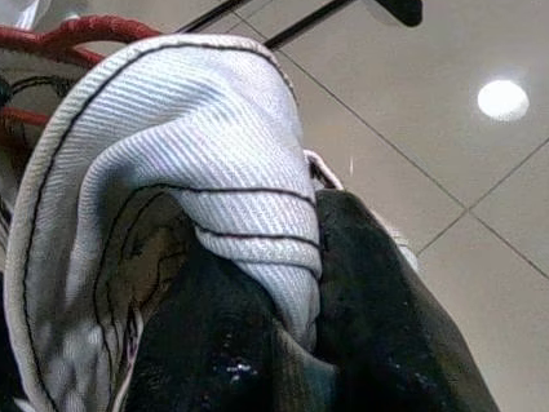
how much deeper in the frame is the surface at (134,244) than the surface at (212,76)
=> 2.5 cm
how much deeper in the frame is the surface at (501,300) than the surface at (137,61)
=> 69.8 cm
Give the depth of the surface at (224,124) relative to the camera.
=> 6.3 cm
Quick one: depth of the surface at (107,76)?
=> 6.5 cm
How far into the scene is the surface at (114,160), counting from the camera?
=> 6.7 cm
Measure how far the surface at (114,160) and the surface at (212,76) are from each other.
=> 1.7 cm
